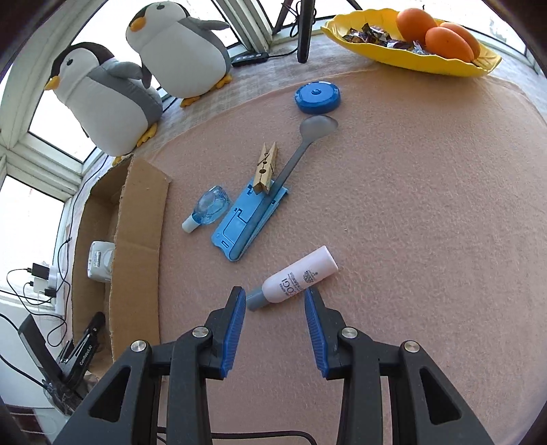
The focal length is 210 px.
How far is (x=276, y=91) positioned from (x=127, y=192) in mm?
213

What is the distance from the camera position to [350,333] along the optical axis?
7.3cm

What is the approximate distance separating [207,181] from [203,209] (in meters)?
0.043

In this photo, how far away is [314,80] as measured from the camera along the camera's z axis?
0.678 ft

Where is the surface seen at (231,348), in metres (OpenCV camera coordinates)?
(-0.017, 0.044, 0.074)

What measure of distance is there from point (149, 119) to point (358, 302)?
42.5 cm

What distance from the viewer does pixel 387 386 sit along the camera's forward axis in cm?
10.8

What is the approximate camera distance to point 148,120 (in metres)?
0.295

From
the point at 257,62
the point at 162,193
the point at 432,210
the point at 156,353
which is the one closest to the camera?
the point at 156,353

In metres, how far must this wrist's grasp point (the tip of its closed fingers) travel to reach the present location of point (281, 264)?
0.039

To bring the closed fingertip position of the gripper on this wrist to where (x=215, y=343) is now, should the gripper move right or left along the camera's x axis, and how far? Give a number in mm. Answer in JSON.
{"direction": "left", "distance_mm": 24}

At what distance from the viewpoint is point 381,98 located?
170 millimetres

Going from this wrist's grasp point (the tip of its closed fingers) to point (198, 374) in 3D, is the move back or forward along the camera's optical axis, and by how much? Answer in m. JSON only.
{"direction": "back", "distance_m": 0.075}

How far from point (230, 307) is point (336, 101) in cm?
21.0

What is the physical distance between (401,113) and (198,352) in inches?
9.74

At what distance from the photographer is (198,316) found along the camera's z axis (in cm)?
17.9

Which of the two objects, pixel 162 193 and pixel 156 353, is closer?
pixel 156 353

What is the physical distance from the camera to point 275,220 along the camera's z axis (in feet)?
0.579

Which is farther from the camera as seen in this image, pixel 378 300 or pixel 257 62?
pixel 257 62

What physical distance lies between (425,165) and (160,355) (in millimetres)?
219

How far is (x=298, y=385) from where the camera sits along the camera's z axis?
0.439ft

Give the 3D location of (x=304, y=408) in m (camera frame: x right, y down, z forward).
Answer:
(0.023, 0.136, 0.126)

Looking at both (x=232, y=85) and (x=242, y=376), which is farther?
(x=232, y=85)

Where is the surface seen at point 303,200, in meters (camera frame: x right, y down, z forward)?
(0.024, -0.031, 0.172)

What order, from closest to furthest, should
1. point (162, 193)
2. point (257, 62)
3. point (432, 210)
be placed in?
point (432, 210), point (162, 193), point (257, 62)

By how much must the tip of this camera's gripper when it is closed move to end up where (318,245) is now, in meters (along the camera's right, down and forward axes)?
(0.032, -0.030, 0.029)

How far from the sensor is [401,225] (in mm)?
138
